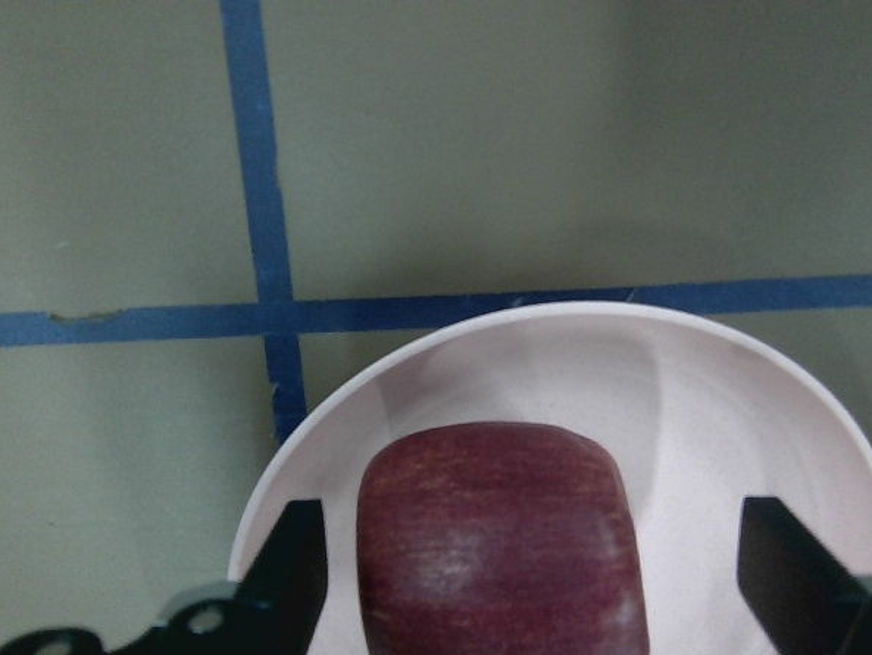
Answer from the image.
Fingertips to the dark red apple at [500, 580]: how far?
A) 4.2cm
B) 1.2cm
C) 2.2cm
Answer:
C) 2.2cm
